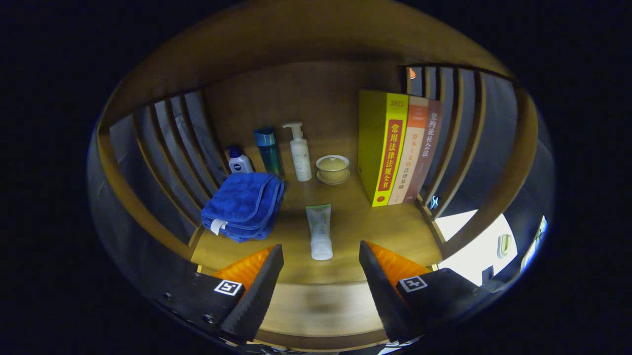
For the surface at (284, 138) versus the surface at (199, 262), the deeper object is the surface at (284, 138).
Of the surface at (360, 287) and the surface at (405, 155), the one in front from the camera's view is the surface at (360, 287).
The 3D distance between the surface at (199, 262) and the surface at (219, 253) comes to seven centimetres.
Of the surface at (341, 159) and the surface at (314, 232), the camera is closer to the surface at (314, 232).
From the lens, the surface at (219, 253) is about twenty-seven centimetres away.
The vector from the surface at (360, 287) to the surface at (284, 138) has a length of forty-three centimetres.
Measured in 3D, the distance from the surface at (405, 155) to the surface at (341, 159) is nineteen centimetres.
